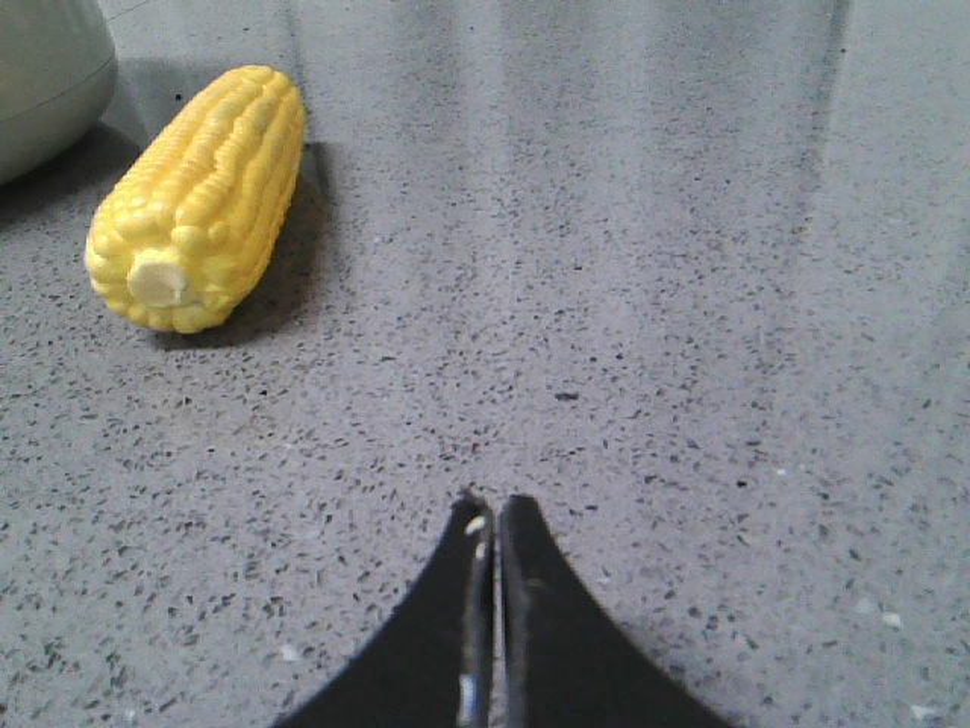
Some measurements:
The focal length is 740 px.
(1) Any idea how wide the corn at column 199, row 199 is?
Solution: The corn at column 199, row 199: about 50 millimeters.
